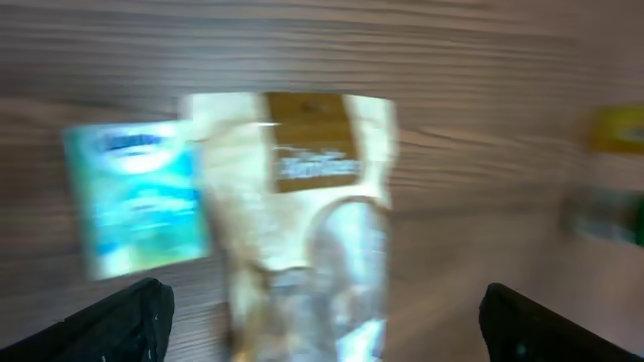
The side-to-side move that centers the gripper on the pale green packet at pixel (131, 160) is 0.090 m left.
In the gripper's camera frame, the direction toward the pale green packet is up.
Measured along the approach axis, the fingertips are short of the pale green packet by 0.071 m.
